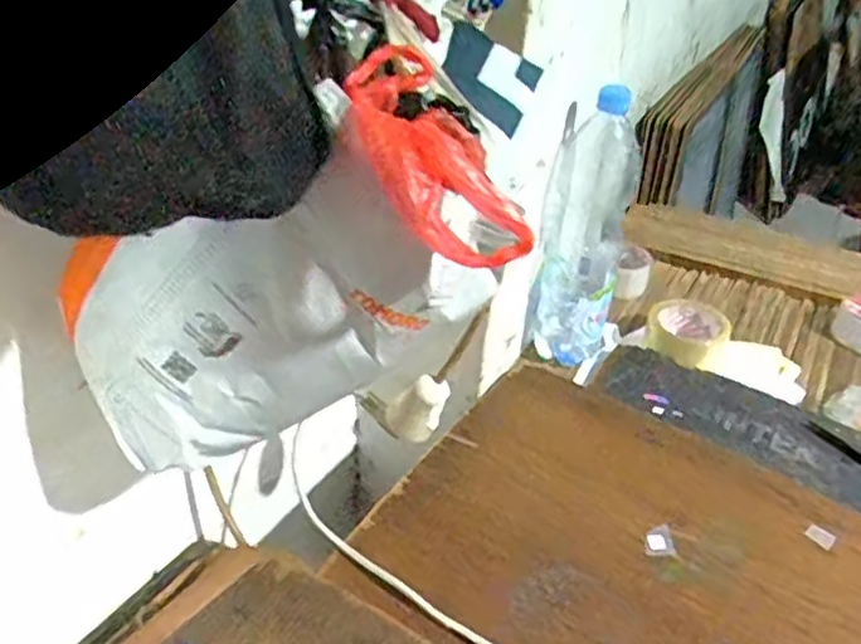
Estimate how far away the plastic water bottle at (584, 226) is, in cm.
89.0
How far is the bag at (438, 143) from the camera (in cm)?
38.6
